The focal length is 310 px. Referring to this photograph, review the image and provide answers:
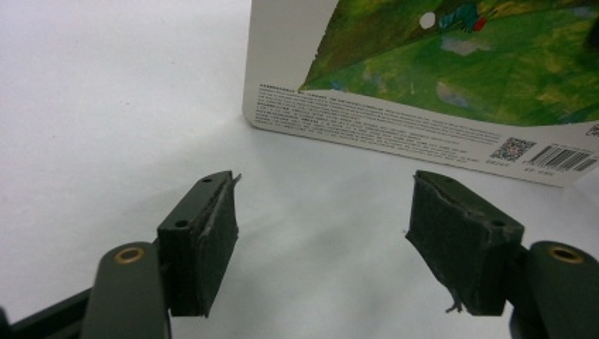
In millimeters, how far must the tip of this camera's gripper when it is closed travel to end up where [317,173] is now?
33

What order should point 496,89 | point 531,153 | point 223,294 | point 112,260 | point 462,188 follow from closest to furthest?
point 112,260 < point 462,188 < point 223,294 < point 496,89 < point 531,153

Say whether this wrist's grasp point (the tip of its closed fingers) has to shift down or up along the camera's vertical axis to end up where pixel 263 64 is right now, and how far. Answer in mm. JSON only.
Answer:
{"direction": "up", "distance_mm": 51}

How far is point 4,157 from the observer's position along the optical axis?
0.117m

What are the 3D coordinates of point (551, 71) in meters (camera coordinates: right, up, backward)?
(0.100, 0.039, -0.121)

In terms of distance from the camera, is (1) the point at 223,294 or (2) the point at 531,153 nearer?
(1) the point at 223,294

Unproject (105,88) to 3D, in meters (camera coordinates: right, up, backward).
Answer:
(-0.093, 0.039, -0.146)

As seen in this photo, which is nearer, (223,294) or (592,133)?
(223,294)

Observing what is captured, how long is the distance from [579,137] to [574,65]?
46mm

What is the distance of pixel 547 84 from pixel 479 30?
4.2 cm

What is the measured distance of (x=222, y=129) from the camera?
147 millimetres

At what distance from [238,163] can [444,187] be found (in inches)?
3.47

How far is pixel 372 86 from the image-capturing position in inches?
5.19

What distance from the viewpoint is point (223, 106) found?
0.510 ft

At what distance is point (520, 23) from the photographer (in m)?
0.108

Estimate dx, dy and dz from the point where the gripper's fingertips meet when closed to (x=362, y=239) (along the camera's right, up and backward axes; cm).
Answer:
(1.7, -2.2, -1.8)

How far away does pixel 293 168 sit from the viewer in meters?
0.143

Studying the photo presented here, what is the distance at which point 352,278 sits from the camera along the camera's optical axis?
12.0 cm

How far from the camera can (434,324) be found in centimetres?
11.7

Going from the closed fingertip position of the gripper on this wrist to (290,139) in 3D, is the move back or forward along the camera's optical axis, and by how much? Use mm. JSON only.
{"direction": "forward", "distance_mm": 40}

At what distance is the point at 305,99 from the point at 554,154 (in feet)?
0.430

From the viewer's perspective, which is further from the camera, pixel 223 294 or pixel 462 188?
pixel 223 294

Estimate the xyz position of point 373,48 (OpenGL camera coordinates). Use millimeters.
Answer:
(29, 47, -118)

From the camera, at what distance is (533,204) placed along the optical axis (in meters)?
0.165

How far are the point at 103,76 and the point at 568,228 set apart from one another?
25.1 centimetres

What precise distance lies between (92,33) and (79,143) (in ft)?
0.251

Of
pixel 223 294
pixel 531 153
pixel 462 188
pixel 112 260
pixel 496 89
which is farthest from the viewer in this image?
pixel 531 153
